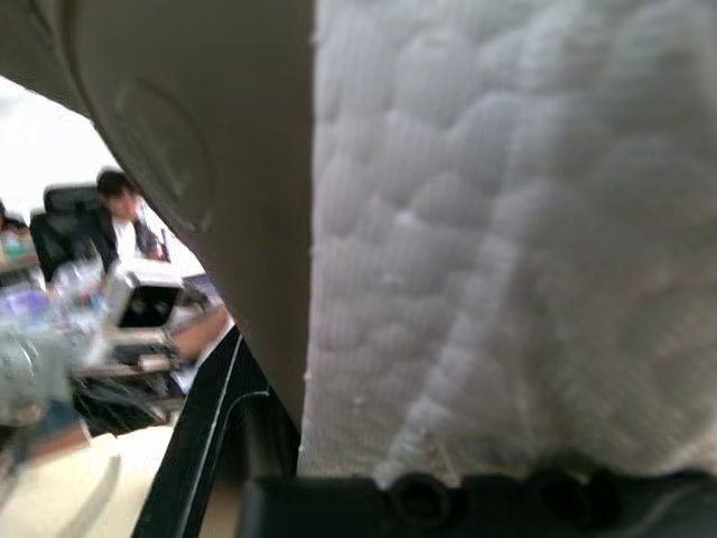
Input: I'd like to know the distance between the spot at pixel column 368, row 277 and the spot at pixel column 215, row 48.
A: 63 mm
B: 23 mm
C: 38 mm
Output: C
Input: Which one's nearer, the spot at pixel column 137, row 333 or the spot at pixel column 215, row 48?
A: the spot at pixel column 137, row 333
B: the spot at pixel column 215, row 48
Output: B
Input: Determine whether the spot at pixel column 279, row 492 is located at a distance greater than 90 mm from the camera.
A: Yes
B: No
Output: B
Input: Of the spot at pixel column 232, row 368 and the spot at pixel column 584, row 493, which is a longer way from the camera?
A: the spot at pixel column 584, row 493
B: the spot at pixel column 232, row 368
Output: B
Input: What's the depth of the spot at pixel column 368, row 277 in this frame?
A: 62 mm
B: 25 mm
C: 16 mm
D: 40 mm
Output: A
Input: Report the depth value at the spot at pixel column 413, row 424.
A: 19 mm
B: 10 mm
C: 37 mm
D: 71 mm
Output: D
